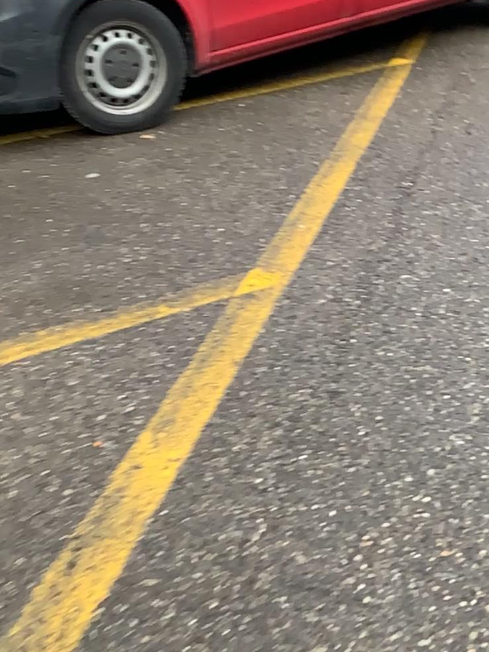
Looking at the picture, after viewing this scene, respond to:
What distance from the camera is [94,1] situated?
4.94 metres

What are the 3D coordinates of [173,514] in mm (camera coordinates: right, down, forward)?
(-150, 400, 2263)

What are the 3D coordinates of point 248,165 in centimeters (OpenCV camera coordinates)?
(2, -69, 454)

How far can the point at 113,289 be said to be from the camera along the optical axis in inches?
133

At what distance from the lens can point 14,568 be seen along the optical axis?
2128mm

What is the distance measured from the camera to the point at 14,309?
331cm

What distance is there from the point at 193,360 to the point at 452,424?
0.77 m

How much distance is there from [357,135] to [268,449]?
2.70 m

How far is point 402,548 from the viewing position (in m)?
2.09

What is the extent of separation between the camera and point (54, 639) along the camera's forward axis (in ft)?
6.36

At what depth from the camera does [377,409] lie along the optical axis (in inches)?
102

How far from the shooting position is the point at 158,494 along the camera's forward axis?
92.0 inches

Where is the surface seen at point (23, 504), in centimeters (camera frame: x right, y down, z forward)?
(-48, 39, 233)

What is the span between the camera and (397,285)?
3.25m
